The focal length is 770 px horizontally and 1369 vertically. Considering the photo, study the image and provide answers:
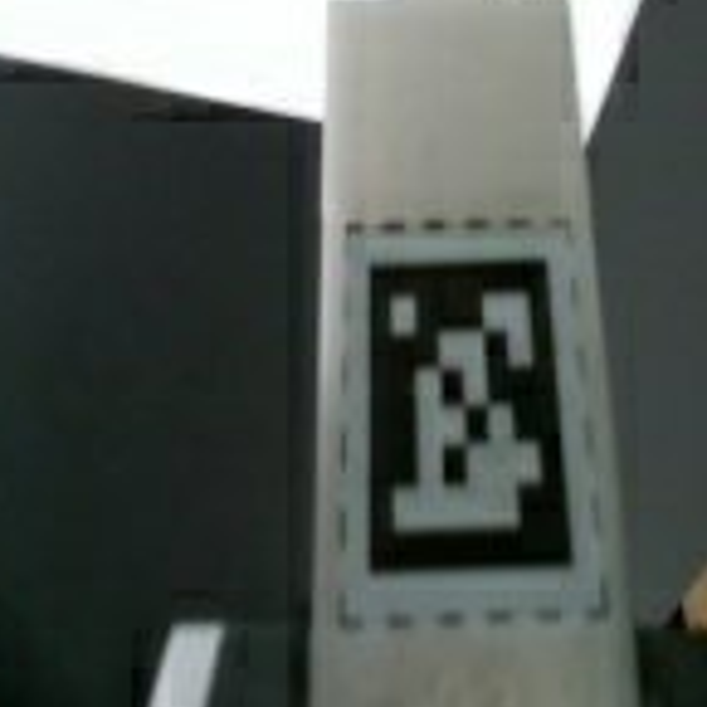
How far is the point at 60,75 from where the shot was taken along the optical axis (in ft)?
0.679

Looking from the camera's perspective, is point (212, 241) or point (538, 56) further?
point (212, 241)

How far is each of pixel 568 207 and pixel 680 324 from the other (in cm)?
20.4

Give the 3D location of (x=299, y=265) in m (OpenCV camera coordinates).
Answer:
(-0.017, -0.016, 0.244)

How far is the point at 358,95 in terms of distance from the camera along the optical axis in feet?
0.268

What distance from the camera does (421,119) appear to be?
3.17 inches

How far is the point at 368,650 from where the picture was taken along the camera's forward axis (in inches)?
2.73

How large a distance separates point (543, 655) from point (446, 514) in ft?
0.036

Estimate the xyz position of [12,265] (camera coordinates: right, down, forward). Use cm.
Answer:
(-10.4, -1.5, 24.4)

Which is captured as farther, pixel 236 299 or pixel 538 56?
pixel 236 299

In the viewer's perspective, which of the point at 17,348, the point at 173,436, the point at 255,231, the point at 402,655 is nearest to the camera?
the point at 402,655

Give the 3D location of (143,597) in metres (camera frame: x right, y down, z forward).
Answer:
(-0.093, 0.061, 0.356)

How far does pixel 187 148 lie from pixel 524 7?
151mm

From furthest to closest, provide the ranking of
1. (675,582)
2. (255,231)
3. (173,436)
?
1. (675,582)
2. (173,436)
3. (255,231)

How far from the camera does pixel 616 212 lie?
0.232 meters

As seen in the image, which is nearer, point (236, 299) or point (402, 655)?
point (402, 655)

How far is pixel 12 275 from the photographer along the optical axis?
0.246 metres

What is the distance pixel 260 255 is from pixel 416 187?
6.57 inches

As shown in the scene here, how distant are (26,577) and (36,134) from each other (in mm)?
163

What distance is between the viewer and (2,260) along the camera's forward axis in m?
0.243

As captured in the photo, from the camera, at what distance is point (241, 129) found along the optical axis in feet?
0.705

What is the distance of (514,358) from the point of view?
0.074 metres
